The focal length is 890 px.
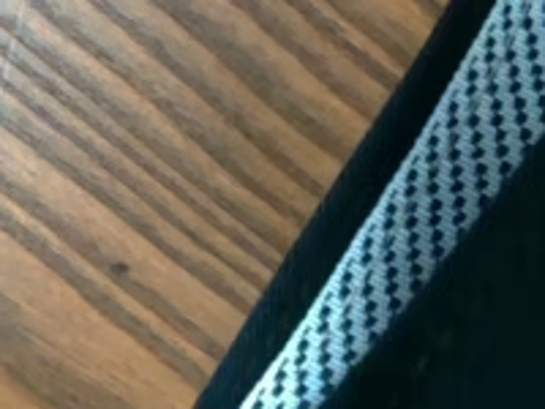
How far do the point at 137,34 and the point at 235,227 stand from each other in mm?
41

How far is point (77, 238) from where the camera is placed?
17.3 centimetres

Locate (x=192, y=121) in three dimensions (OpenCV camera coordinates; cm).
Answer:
(-1.5, -1.5, 16.0)

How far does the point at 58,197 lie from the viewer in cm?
16.9

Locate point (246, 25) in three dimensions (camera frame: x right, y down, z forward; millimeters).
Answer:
(-5, -31, 152)

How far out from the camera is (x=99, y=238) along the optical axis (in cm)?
17.2

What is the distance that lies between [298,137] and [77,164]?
1.65 inches

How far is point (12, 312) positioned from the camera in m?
0.181

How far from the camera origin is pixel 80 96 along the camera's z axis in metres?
0.159

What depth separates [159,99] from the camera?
0.521 ft

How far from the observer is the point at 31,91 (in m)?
0.159

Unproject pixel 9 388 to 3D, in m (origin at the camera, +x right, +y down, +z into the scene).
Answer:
(-0.057, 0.039, 0.190)

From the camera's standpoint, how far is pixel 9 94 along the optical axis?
0.523ft

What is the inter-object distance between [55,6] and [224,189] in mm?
45

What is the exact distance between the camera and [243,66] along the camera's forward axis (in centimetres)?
15.5
